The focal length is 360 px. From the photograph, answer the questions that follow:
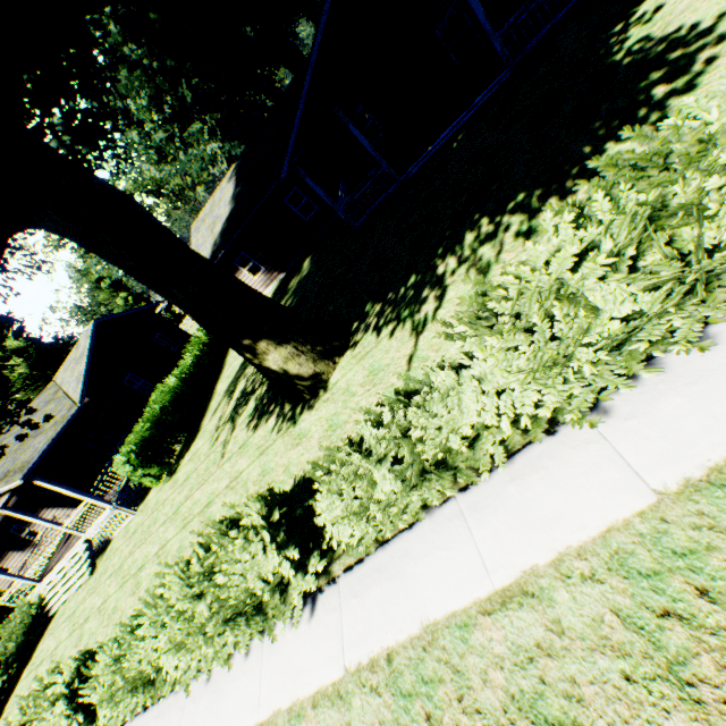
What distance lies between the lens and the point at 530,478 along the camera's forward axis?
4.05 meters

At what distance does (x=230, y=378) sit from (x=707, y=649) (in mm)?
17638

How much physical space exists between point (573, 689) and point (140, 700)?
331 inches

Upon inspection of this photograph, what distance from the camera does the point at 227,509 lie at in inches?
380

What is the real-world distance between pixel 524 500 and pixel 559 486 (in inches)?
15.9

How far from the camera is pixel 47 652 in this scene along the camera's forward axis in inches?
583

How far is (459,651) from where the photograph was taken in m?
3.60

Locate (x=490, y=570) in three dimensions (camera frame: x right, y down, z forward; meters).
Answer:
(1.34, 2.18, 3.82)

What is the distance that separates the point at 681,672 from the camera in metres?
2.52

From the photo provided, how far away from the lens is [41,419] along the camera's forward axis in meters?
18.3

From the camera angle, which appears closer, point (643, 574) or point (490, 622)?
point (643, 574)

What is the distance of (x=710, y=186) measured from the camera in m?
3.17

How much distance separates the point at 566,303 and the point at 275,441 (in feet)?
26.4

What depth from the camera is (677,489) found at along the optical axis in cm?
307

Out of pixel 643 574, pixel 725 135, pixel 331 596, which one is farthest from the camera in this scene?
pixel 331 596

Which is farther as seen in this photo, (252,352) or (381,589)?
(252,352)

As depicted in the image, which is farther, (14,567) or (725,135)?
(14,567)

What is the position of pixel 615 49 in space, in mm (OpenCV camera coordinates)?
(5601, -6960, 8055)

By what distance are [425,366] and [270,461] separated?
5958mm

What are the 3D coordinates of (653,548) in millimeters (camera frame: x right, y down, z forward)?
(2381, 1518, 2971)

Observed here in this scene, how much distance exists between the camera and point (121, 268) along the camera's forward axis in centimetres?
781

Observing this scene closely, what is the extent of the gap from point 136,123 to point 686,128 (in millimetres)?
35593

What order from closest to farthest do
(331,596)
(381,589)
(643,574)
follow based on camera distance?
(643,574)
(381,589)
(331,596)
